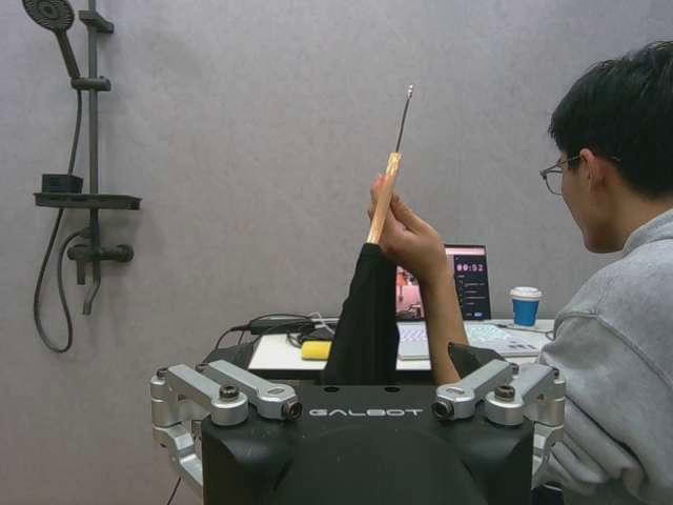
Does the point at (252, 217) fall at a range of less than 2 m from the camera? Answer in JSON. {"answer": true}
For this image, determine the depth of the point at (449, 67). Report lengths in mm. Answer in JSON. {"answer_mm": 1197}
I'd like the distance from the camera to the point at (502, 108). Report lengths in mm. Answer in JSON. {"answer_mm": 1214}
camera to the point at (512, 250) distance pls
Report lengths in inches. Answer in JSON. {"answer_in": 48.3}
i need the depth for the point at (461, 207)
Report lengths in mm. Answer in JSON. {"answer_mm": 1211}
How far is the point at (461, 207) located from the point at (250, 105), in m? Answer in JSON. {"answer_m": 0.760}
